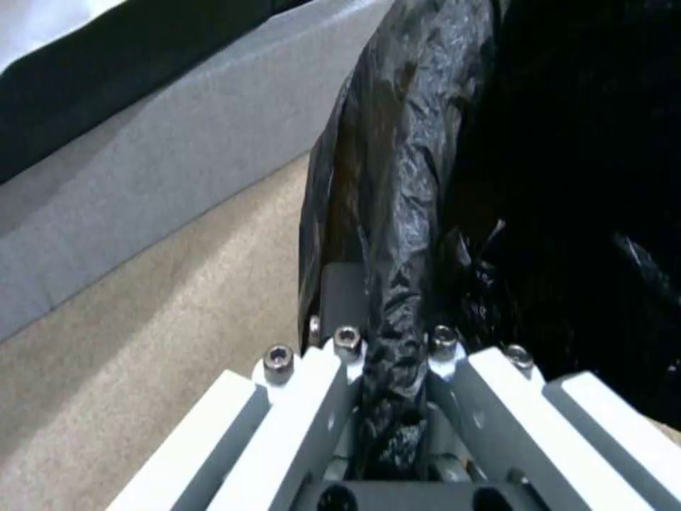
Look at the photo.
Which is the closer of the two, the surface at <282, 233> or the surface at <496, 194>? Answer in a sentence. Weighing the surface at <282, 233> against the surface at <496, 194> for camera distance, the nearer is the surface at <496, 194>.
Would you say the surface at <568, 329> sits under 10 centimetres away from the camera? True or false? False
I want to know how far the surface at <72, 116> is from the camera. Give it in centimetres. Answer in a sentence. Relative to the camera, the surface at <72, 116> sits at a depth of 32.8 centimetres.
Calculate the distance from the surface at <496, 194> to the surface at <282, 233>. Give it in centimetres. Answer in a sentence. Measured point to point, the surface at <496, 194> and the surface at <282, 233> are 39.4 centimetres apart.
